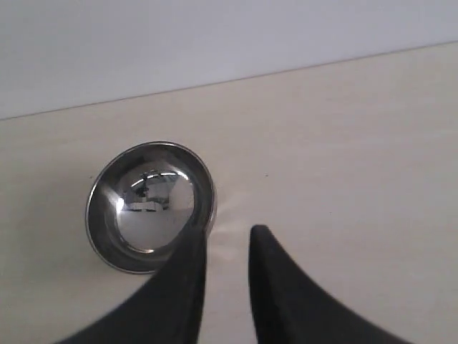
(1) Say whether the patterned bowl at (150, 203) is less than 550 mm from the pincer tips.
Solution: Yes
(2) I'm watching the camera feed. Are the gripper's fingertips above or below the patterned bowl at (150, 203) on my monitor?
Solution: Below
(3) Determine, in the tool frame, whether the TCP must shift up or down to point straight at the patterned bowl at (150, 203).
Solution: Down
